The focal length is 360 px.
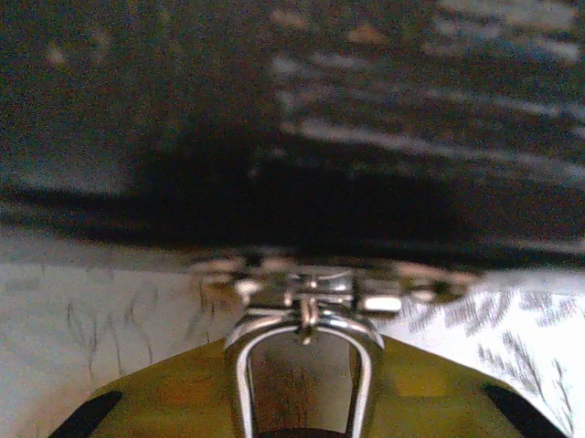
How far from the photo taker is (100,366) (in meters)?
0.093

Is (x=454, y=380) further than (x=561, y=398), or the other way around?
(x=561, y=398)

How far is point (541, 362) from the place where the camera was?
0.369ft

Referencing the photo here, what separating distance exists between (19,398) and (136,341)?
0.030 metres

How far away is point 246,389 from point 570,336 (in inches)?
4.31

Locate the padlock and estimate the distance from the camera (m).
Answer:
(242, 370), 0.073 m

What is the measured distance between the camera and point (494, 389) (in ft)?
0.203

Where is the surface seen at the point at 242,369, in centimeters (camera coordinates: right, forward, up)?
(-1.1, 7.3, -3.1)

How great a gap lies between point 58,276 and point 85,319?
14 mm

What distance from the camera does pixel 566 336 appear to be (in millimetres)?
116

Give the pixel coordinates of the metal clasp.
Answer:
(311, 290)

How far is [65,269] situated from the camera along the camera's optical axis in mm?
96

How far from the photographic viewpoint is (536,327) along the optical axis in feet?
0.376

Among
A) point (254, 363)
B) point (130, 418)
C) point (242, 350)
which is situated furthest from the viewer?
point (254, 363)

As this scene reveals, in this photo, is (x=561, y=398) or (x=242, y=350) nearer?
(x=242, y=350)

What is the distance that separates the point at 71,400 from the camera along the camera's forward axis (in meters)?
0.090

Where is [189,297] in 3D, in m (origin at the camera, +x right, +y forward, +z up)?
(-0.030, 0.100, -0.022)

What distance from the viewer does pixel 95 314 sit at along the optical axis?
0.313 ft
